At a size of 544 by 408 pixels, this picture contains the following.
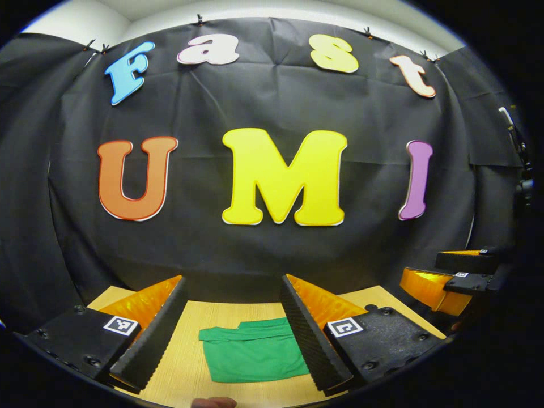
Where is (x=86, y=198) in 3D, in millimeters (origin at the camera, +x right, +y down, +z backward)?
(-490, -22, -296)

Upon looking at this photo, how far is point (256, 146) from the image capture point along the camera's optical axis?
38.7 cm

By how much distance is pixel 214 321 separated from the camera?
392 mm

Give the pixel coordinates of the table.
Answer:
(191, 371)

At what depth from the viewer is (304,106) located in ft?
1.299

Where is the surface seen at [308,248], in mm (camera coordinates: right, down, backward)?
(98, 129, -454)

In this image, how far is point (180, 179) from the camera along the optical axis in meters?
0.365

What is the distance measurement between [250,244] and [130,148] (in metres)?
0.405

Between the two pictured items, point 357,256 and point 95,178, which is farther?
point 357,256

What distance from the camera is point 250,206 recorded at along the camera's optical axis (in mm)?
403

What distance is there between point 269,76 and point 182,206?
441 millimetres

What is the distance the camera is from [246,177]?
39.0 centimetres

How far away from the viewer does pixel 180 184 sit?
366 mm

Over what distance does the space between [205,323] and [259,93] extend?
70.5 cm

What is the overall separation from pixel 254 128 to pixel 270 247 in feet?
1.050

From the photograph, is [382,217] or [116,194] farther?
[382,217]

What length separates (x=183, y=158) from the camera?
14.21 inches
